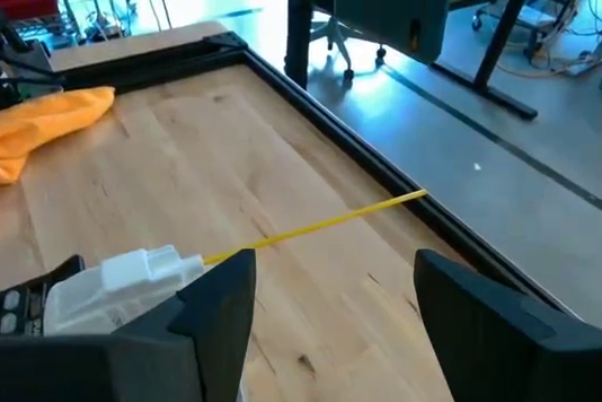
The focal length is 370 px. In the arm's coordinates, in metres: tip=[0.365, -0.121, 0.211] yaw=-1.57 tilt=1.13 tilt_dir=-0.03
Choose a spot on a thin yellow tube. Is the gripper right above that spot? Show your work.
Thin yellow tube: pixel (405, 197)
Going straight down, the gripper lands: below the image
Offset right in the image: about 0.114 m
Offset up in the image: about 0.235 m
Image right, in the arm's axes = (cos(yaw), sin(yaw)) = (cos(-1.57), sin(-1.57)) = (0.001, -1.000)
Image up, in the arm's axes = (-sin(yaw), cos(yaw)) = (1.000, 0.001)
Move = offset right * image right + offset up * image up = 0.114 * (0.001, -1.000) + 0.235 * (1.000, 0.001) = (0.235, -0.114) m
Goal = tip + move = (0.365, -0.121) + (0.235, -0.114) = (0.600, -0.235) m
Distance to move = sqrt(0.235^2 + (-0.114)^2) = 0.261 m
Lined up (within 0.02 m)? 0.261 >= 0.02, so no
